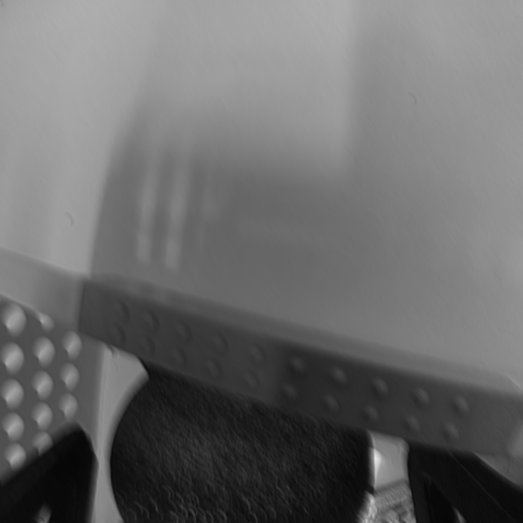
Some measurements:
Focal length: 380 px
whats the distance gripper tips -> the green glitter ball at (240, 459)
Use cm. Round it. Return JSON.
{"answer_cm": 2}
